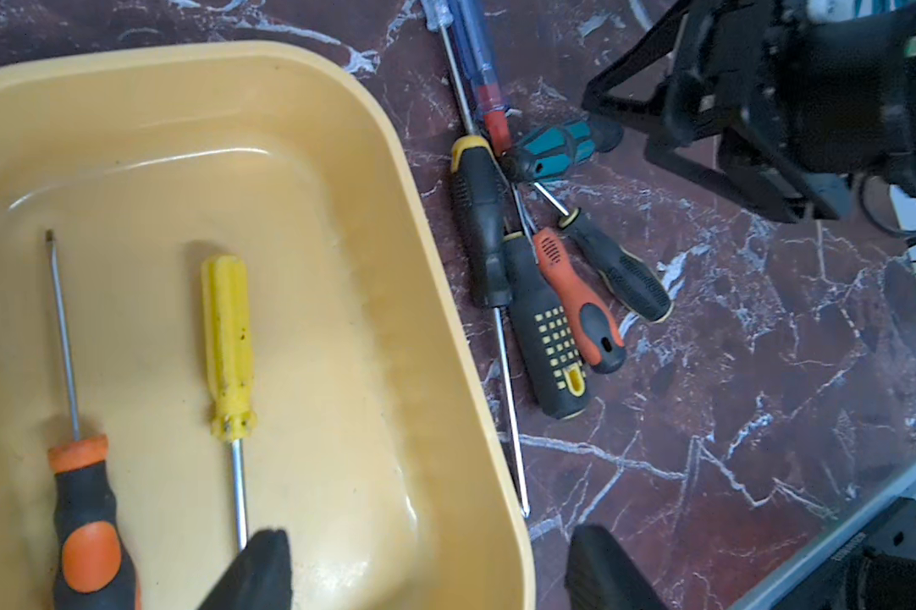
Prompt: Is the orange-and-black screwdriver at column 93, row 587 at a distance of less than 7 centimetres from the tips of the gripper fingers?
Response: no

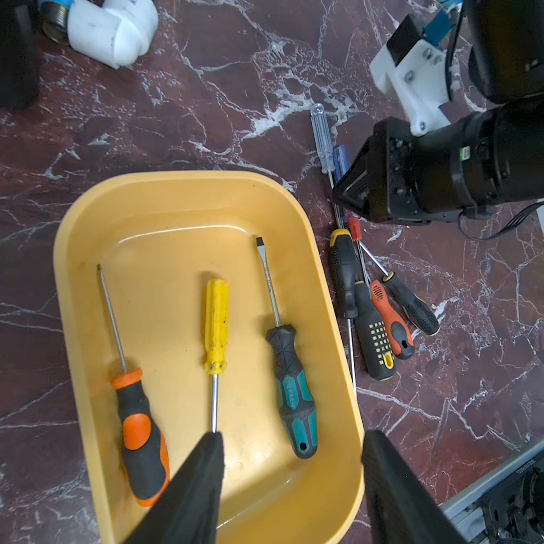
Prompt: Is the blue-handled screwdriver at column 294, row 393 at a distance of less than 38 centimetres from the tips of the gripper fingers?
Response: yes

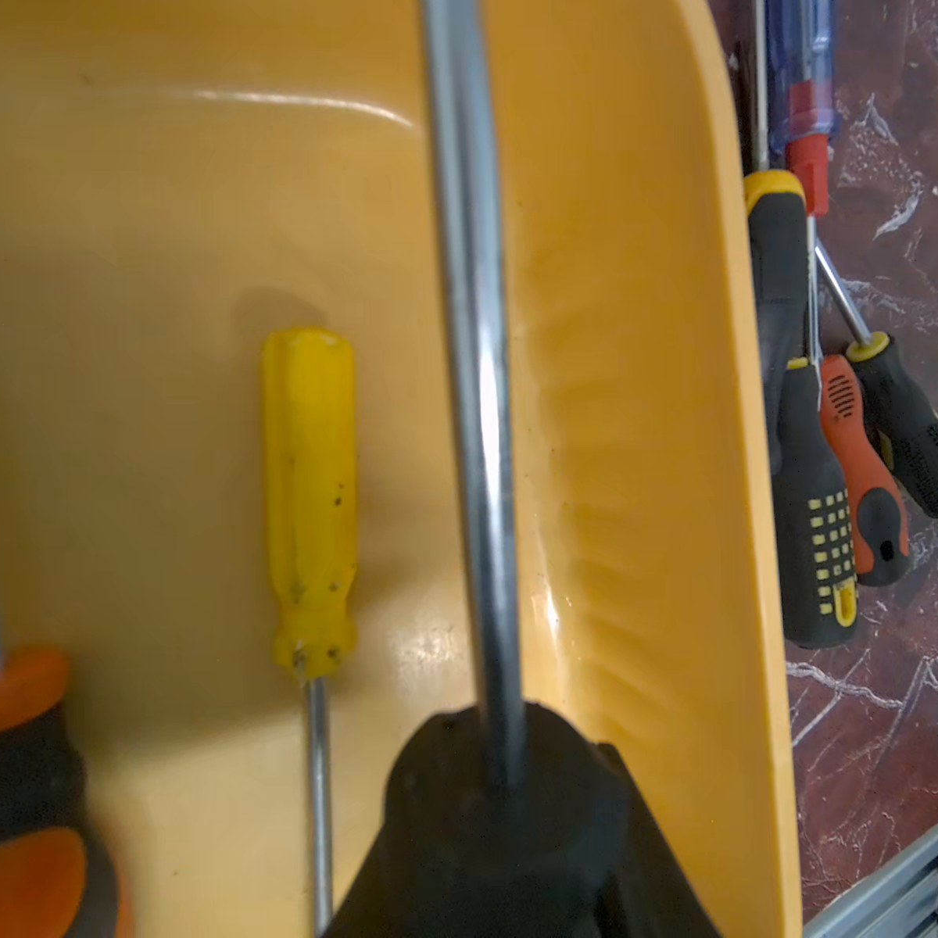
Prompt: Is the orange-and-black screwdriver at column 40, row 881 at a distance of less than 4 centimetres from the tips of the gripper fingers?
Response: no

